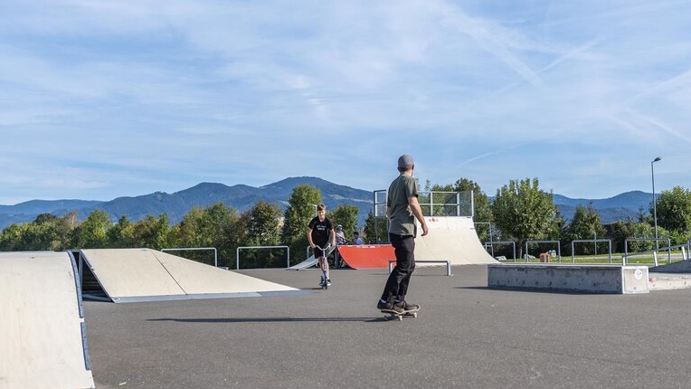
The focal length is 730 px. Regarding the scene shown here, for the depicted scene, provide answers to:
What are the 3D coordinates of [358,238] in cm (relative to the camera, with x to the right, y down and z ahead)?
(61, 201, 3353)

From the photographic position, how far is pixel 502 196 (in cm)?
6989

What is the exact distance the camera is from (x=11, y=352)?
5292 mm

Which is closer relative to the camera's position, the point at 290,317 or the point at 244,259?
the point at 290,317

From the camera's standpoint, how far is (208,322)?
356 inches

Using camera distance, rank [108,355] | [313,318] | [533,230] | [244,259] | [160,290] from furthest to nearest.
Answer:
[244,259] > [533,230] > [160,290] > [313,318] > [108,355]

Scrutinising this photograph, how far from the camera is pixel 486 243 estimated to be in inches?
1430

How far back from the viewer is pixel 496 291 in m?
13.7

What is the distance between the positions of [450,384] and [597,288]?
30.0 ft

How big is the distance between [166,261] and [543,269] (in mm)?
7584

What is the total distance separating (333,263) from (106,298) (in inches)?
694

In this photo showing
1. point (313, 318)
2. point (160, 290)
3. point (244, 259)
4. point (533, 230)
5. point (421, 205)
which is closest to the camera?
point (313, 318)

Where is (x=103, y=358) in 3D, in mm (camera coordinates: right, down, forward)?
(-2155, 1463, 6556)

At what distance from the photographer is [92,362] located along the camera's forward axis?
20.9ft

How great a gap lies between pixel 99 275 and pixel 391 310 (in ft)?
22.7

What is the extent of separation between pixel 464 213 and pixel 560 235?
42866mm

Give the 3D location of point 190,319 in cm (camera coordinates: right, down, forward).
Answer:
(-199, 160, 940)

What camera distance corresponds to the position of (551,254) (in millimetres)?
42748

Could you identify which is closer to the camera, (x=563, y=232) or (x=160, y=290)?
(x=160, y=290)

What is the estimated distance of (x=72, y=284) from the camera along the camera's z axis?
6.43 meters

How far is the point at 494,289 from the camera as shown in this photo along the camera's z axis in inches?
561

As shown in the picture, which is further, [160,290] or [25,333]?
[160,290]

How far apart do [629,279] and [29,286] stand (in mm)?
10110
